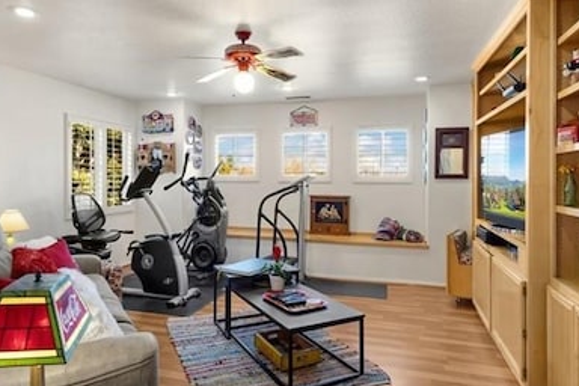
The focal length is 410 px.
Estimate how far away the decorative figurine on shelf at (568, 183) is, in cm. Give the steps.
Edges: (566, 165), (567, 206)
Physical size ≈ 23.7 cm
Size in the image = √((567 - 566)² + (206 - 165)²) = 41 px
Depth = focal length · physical size / size in the image = 410 · 23.7 / 41 = 237.0 cm
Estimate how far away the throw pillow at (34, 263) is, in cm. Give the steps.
Edges: (10, 275), (58, 267)
Physical size ≈ 32.6 cm
Size in the image = √((58 - 10)² + (275 - 267)²) = 49 px
Depth = focal length · physical size / size in the image = 410 · 32.6 / 49 = 272.8 cm
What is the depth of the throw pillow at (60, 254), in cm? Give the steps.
Edges: (57, 239), (76, 268)
Physical size ≈ 25.3 cm
Size in the image = √((76 - 57)² + (268 - 239)²) = 35 px
Depth = focal length · physical size / size in the image = 410 · 25.3 / 35 = 296.4 cm
